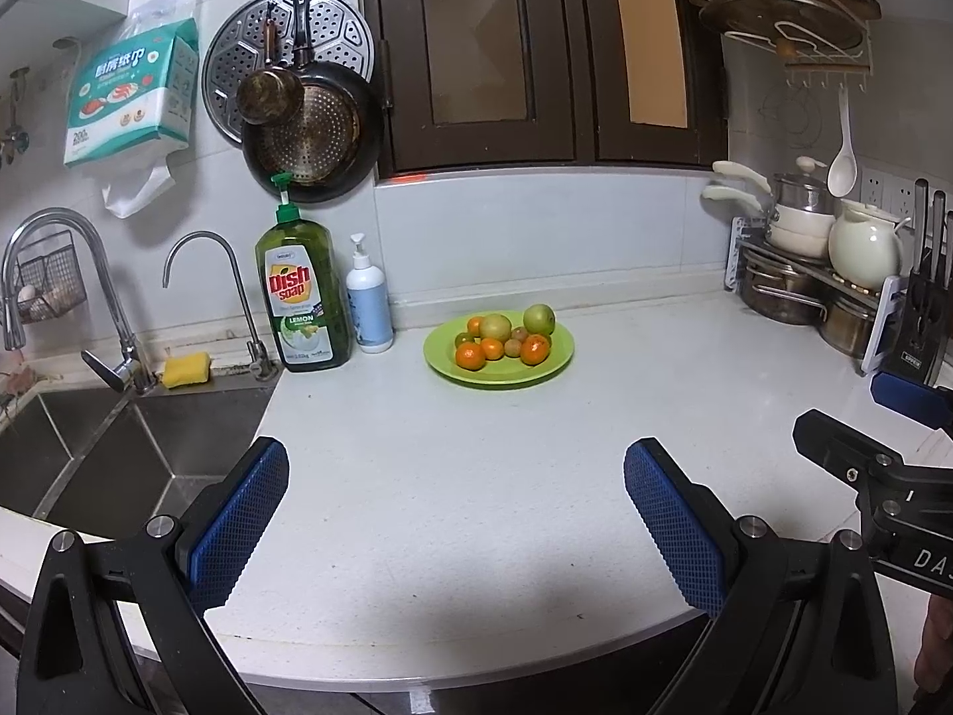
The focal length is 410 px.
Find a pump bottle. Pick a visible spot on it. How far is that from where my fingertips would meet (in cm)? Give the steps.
Where the fingertips would meet: at (455, 430), depth ≈ 13.1 cm
Pump bottle: at (369, 306), depth ≈ 60.0 cm
Forward = object depth − fingertip depth = 60.0 − 13.1 = 46.9 cm
Right of the fingertips ≈ -13.0 cm
Down from the fingertips ≈ -6.2 cm
Straight-line distance = √(forward² + right² + down²) = √(46.9² + (-13.0)² + (-6.2)²) = 49.1 cm
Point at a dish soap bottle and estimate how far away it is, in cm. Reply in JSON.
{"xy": [304, 299], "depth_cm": 54.4}
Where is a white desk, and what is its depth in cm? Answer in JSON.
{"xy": [461, 471], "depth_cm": 39.3}
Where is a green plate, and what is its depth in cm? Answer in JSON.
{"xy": [554, 364], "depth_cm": 53.4}
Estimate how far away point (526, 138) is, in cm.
67.6
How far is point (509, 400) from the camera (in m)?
0.498
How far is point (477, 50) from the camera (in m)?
0.613
